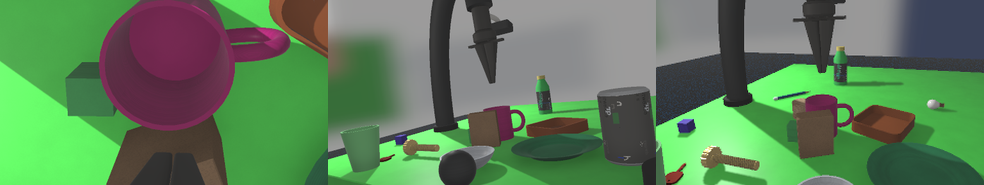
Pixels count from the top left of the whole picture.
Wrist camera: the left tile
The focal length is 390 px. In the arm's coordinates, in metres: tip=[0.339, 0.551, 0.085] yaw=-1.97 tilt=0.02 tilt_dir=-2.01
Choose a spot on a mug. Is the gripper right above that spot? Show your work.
Mug: pixel (177, 58)
Going straight down, the gripper lands at: (184, 59)
Offset right in the image ≈ -0.005 m
Offset up in the image ≈ 0.000 m
Image right, in the arm's axes = (cos(yaw), sin(yaw)) = (cos(-1.97), sin(-1.97)) = (-0.389, -0.921)
Image up, in the arm's axes = (-sin(yaw), cos(yaw)) = (0.921, -0.389)
Move = offset right × image right + offset up × image up = -0.005 × (-0.389, -0.921) + 0.000 × (0.921, -0.389) = (0.002, 0.005) m
Target = tip + move = (0.339, 0.551) + (0.002, 0.005) = (0.341, 0.556) m
Length of the move = √(0.002² + 0.005²) = 0.005 m
Lined up (within 0.02 m)? 0.005 < 0.02, so yes
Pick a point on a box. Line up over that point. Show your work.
Box: pixel (173, 142)
Going straight down, the gripper lands at: (184, 59)
Offset right in the image ≈ -0.005 m
Offset up in the image ≈ -0.044 m
Image right, in the arm's axes = (cos(yaw), sin(yaw)) = (cos(-1.97), sin(-1.97)) = (-0.389, -0.921)
Image up, in the arm's axes = (-sin(yaw), cos(yaw)) = (0.921, -0.389)
Move = offset right × image right + offset up × image up = -0.005 × (-0.389, -0.921) + (-0.044) × (0.921, -0.389) = (-0.039, 0.022) m
Target = tip + move = (0.339, 0.551) + (-0.039, 0.022) = (0.300, 0.573) m
Length of the move = √((-0.039)² + 0.022²) = 0.045 m
Lined up before moving (within 0.02 m)? 0.045 ≥ 0.02, so no
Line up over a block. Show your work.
Block: pixel (87, 92)
Going straight down, the gripper lands at: (184, 59)
Offset right in the image ≈ -0.060 m
Offset up in the image ≈ -0.014 m
Image right, in the arm's axes = (cos(yaw), sin(yaw)) = (cos(-1.97), sin(-1.97)) = (-0.389, -0.921)
Image up, in the arm's axes = (-sin(yaw), cos(yaw)) = (0.921, -0.389)
Move = offset right × image right + offset up × image up = -0.060 × (-0.389, -0.921) + (-0.014) × (0.921, -0.389) = (0.010, 0.061) m
Target = tip + move = (0.339, 0.551) + (0.010, 0.061) = (0.349, 0.612) m
Length of the move = √(0.010² + 0.061²) = 0.062 m
Lined up before moving (within 0.02 m)? 0.062 ≥ 0.02, so no
